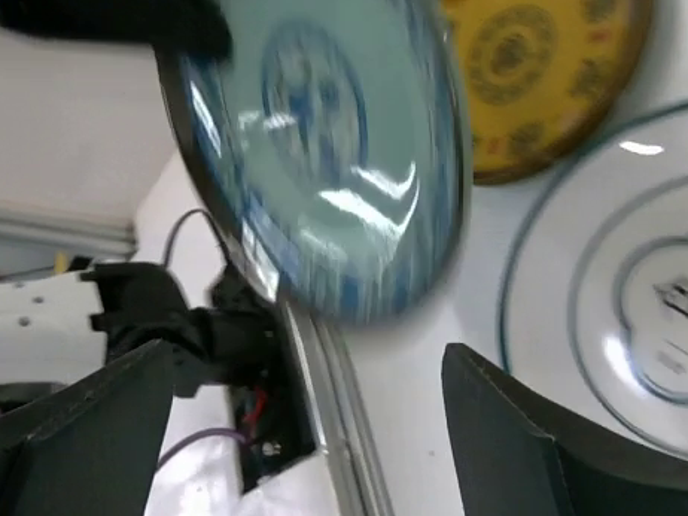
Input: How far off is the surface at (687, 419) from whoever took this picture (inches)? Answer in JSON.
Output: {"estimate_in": 9.4}
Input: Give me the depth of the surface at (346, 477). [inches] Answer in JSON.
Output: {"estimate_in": 15.8}
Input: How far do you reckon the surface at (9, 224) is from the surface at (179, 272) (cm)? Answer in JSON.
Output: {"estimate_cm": 21.9}
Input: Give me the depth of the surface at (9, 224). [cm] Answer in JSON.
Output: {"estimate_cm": 67.0}
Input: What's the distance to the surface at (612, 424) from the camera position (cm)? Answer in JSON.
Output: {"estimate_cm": 25.8}
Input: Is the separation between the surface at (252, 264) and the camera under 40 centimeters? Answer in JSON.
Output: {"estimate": true}
